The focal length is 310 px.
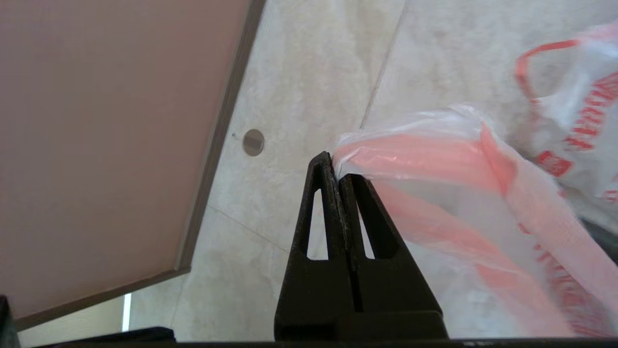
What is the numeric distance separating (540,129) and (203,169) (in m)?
0.630

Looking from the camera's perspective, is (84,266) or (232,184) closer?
(84,266)

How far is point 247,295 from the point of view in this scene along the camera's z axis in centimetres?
69.3

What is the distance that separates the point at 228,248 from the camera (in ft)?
2.361

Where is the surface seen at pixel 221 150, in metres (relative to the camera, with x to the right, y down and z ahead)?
(-0.205, -0.059, 0.727)

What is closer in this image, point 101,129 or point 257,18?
point 101,129

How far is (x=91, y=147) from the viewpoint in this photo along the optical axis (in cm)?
48.6

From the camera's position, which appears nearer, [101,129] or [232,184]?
[101,129]

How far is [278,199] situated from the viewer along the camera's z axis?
2.138ft

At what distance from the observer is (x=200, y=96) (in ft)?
2.066

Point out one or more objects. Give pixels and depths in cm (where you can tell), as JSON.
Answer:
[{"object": "full trash bag", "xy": [583, 111], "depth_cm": 29.9}, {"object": "new bag", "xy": [434, 159]}]

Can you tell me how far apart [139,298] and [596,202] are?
40.41 inches

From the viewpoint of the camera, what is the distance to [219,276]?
73.5 centimetres

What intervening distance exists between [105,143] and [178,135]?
0.467ft

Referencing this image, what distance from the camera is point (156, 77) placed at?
53.3cm

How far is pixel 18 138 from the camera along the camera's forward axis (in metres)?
0.403

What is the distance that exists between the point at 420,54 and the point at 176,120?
462 mm

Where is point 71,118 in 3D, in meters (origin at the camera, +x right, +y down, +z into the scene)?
(-0.345, -0.083, 0.447)
